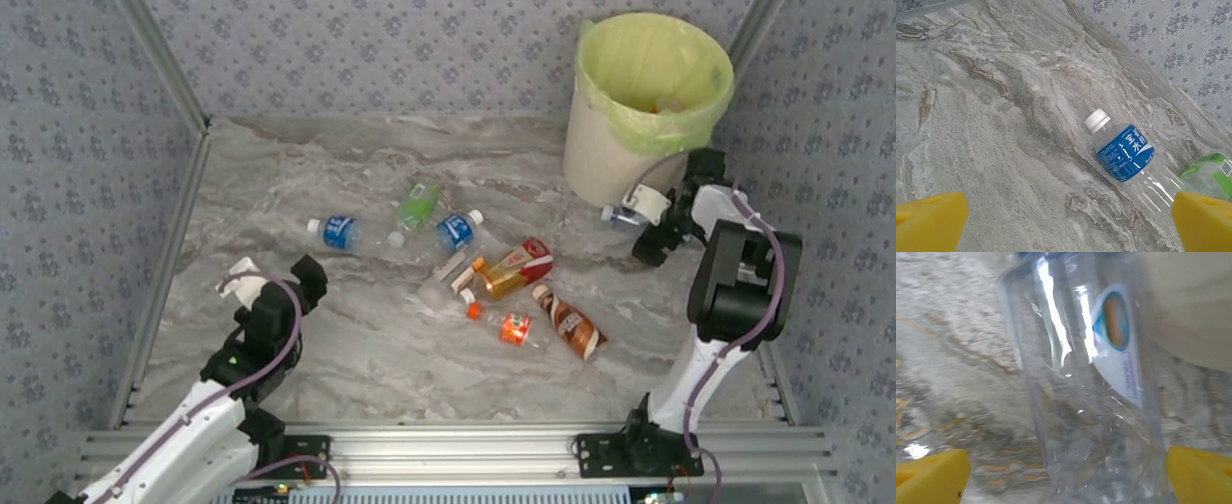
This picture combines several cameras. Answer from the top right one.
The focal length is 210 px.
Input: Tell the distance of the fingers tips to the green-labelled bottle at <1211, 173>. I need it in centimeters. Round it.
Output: around 28 centimeters
